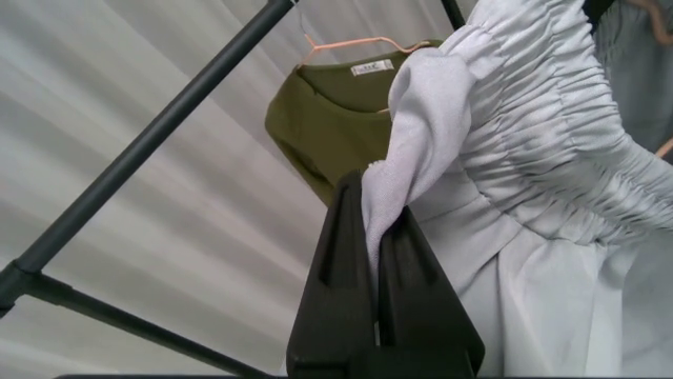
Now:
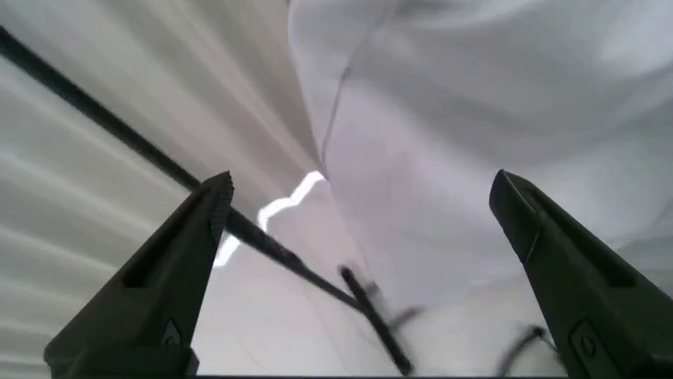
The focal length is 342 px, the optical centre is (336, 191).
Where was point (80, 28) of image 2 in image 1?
[118, 231]
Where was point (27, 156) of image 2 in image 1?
[76, 353]
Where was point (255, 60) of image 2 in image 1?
[264, 214]
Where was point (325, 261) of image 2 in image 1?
out of view
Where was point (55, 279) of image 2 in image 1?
out of view
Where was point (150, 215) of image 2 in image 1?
out of view
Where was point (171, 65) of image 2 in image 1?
[194, 238]
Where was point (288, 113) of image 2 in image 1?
[303, 250]
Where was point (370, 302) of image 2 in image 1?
out of view
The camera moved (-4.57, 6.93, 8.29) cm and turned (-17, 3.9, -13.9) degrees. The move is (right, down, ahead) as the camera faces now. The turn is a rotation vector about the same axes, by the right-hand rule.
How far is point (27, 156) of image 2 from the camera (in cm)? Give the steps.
Same point in image 1: (76, 353)
Lens distortion: too large to triangulate
Depth ≈ 90.5 cm
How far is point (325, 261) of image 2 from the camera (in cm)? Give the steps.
Same point in image 1: out of view, so can't triangulate
Depth ≈ 127.1 cm
